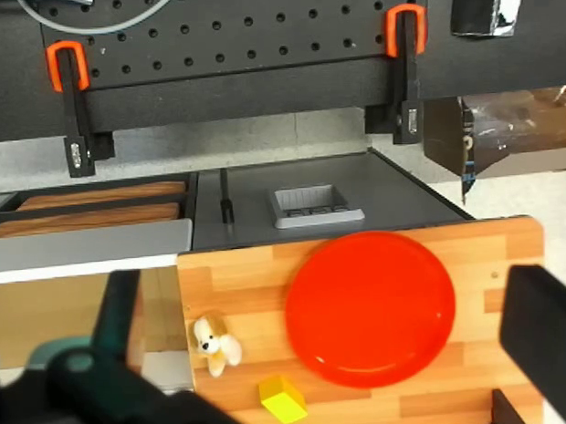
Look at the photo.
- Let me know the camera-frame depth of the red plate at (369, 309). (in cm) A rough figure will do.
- It's about 72 centimetres away.
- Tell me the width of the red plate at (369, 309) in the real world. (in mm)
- Around 184 millimetres, I'd say.
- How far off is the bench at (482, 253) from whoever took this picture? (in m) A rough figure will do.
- Close to 0.71 metres.
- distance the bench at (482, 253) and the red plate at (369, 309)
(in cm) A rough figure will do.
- Around 13 centimetres.
